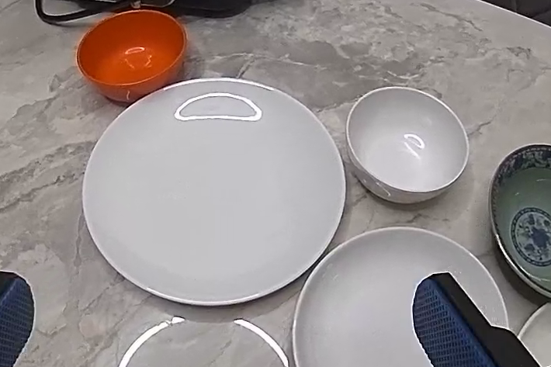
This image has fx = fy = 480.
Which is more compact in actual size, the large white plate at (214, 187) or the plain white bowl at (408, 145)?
The plain white bowl.
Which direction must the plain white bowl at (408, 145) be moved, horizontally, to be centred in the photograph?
Left.
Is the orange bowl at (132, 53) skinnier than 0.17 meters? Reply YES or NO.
YES.
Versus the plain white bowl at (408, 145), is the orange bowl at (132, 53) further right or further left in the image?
Left.
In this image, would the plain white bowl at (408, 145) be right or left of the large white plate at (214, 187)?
Right.
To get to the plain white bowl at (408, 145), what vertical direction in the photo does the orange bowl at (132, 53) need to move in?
Down.
